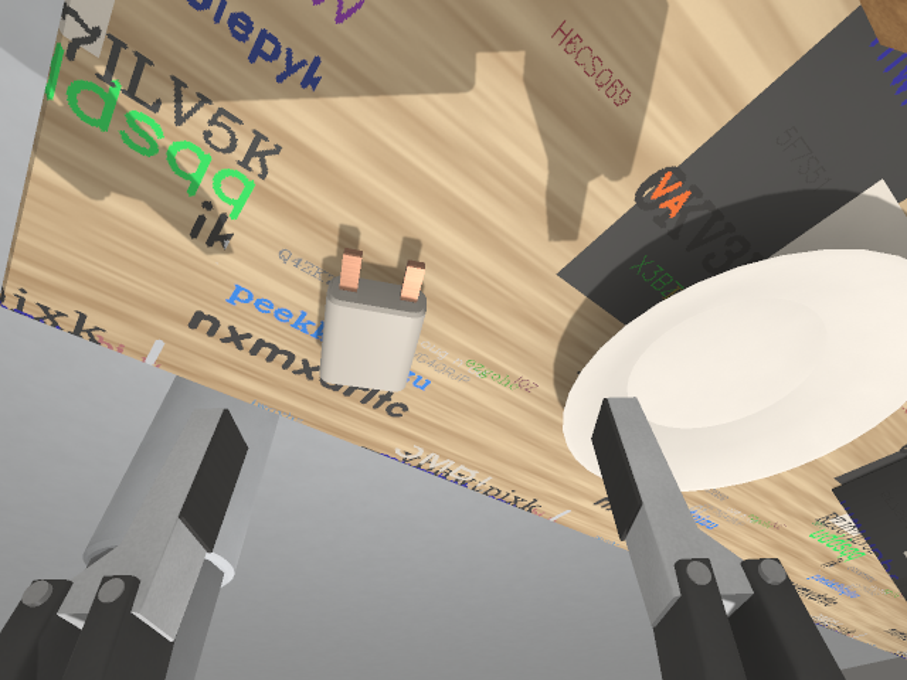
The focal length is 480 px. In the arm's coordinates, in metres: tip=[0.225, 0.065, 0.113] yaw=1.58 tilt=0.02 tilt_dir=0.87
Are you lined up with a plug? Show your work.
Plug: pixel (372, 327)
Going straight down, the gripper lands at: (420, 319)
Gap right in the image ≈ -0.017 m
Gap up in the image ≈ -0.002 m
Image right, in the arm's axes = (cos(yaw), sin(yaw)) = (cos(1.58), sin(1.58)) = (-0.009, 1.000)
Image up, in the arm's axes = (-sin(yaw), cos(yaw)) = (-1.000, -0.009)
Move = gap right · image right + gap up · image up = -0.017 · (-0.009, 1.000) + (-0.002) · (-1.000, -0.009) = (0.002, -0.017) m
Goal = tip + move = (0.225, 0.065) + (0.002, -0.017) = (0.227, 0.048) m
Length of the move = √(0.002² + (-0.017)²) = 0.017 m
Lined up (within 0.02 m)? 0.017 < 0.02, so yes
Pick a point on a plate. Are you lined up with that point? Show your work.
Plate: pixel (757, 366)
Going straight down, the gripper lands at: (420, 319)
Gap right in the image ≈ 0.152 m
Gap up in the image ≈ -0.045 m
Image right, in the arm's axes = (cos(yaw), sin(yaw)) = (cos(1.58), sin(1.58)) = (-0.009, 1.000)
Image up, in the arm's axes = (-sin(yaw), cos(yaw)) = (-1.000, -0.009)
Move = gap right · image right + gap up · image up = 0.152 · (-0.009, 1.000) + (-0.045) · (-1.000, -0.009) = (0.044, 0.152) m
Goal = tip + move = (0.225, 0.065) + (0.044, 0.152) = (0.269, 0.217) m
Length of the move = √(0.044² + 0.152²) = 0.158 m
Lined up (within 0.02 m)? 0.158 ≥ 0.02, so no
